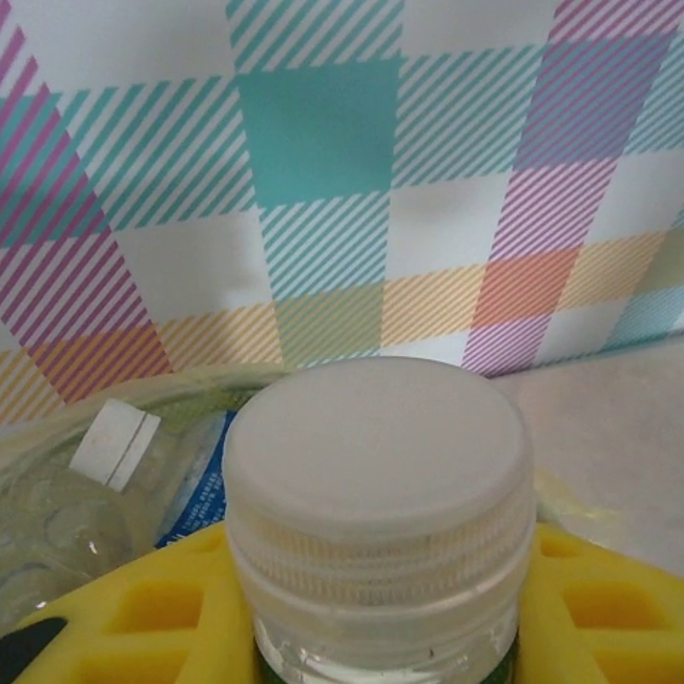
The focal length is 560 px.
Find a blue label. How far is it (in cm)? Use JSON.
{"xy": [205, 509], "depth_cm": 20.2}
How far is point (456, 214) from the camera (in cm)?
40.4
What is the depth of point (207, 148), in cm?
30.9
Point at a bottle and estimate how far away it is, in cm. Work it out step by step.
Location: (379, 473)
Edges: (225, 520), (533, 520)
Span in pixels = 533 - 225 = 308 px
Physical span ≈ 3.7 cm
Distance from the camera = focal length · physical span / span in pixels = 560 · 3.7 / 308 = 6.7 cm
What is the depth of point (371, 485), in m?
0.061
